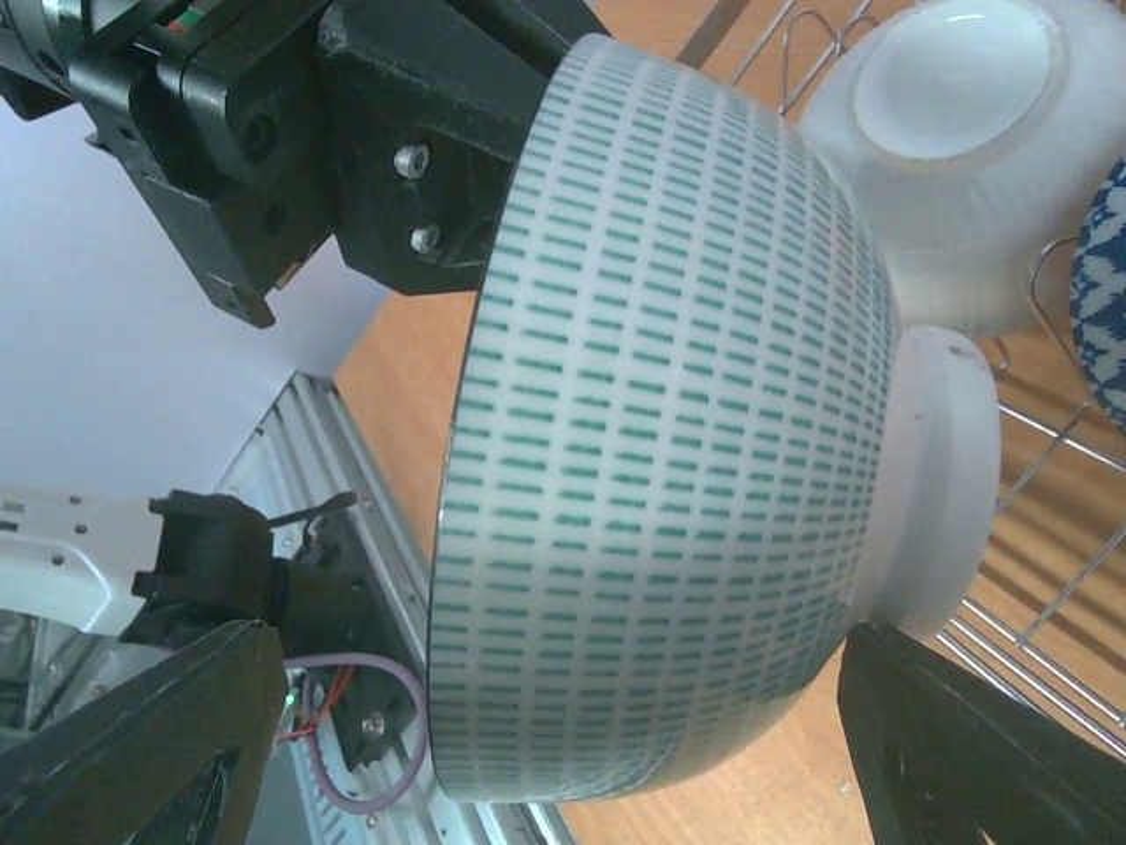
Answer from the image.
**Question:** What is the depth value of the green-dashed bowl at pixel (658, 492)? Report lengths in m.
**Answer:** Somewhere near 0.065 m.

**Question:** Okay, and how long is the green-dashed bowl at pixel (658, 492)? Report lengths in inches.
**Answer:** I'd guess 3.5 in.

